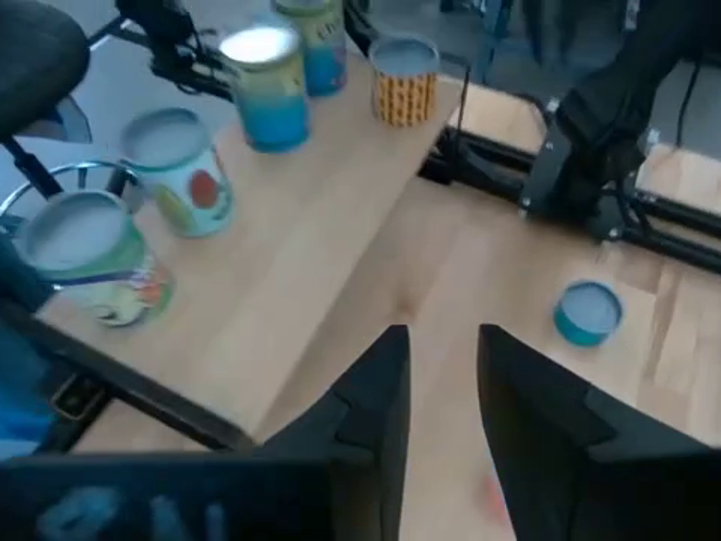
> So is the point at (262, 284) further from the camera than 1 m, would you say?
No.
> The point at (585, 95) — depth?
Roughly 0.477 m.
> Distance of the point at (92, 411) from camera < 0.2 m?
No.
